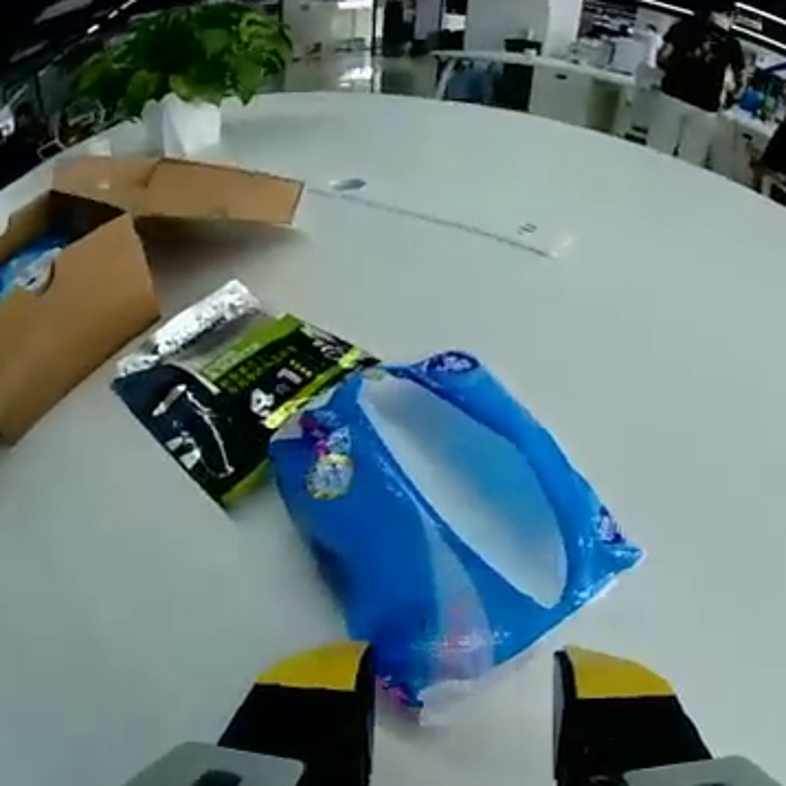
In reality, the crinkly blue plastic pouch @ (457, 534) is 4in wide.
Of the crinkly blue plastic pouch @ (457, 534) and the cardboard shoe box @ (102, 306), the one sitting further away is the cardboard shoe box.
